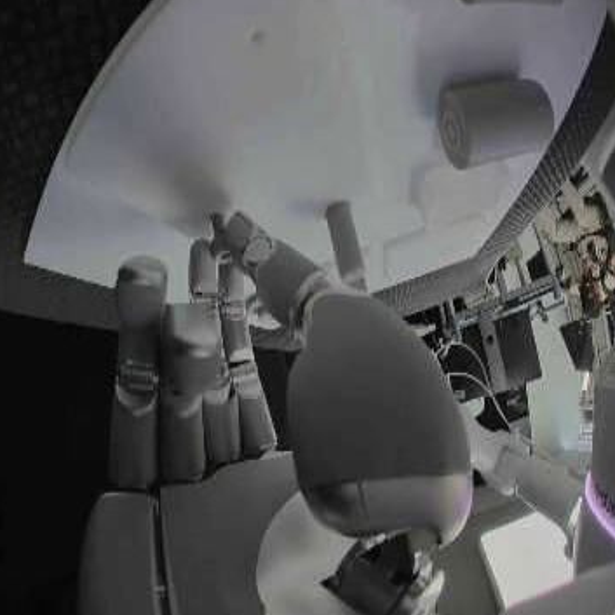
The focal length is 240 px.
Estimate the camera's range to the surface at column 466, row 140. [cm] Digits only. 8.5
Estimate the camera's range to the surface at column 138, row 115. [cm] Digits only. 6.1
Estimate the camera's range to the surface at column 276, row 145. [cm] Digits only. 9.9
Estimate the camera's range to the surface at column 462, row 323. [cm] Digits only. 111.6
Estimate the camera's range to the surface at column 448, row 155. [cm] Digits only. 10.6
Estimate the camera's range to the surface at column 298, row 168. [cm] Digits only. 11.6
